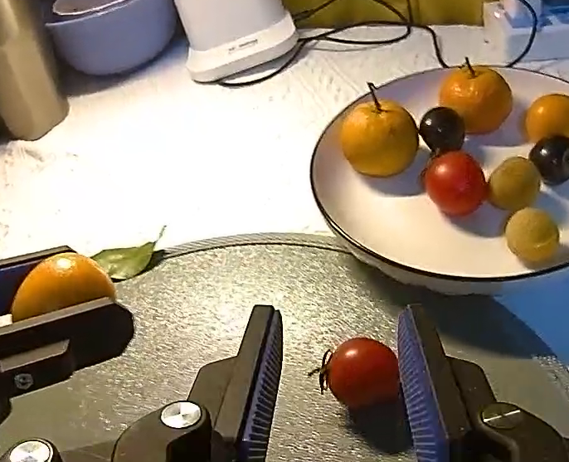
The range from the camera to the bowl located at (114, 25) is 17 inches.
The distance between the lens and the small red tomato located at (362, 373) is 7 inches.
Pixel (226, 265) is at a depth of 11 inches.
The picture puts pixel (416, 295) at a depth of 9 inches.
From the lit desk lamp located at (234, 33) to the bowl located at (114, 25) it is 4 inches.
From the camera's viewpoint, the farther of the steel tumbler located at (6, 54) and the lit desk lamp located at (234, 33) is the lit desk lamp.
